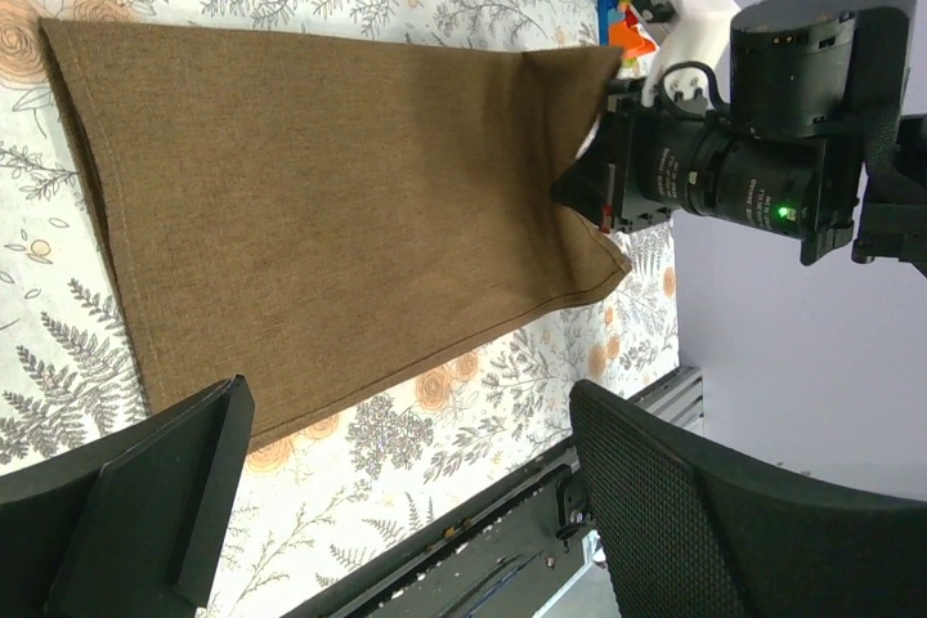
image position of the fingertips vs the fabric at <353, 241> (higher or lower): lower
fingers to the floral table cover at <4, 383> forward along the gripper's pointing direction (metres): 0.052
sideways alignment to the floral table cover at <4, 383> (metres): 0.182 left
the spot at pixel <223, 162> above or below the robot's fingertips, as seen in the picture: above
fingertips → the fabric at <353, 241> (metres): 0.241
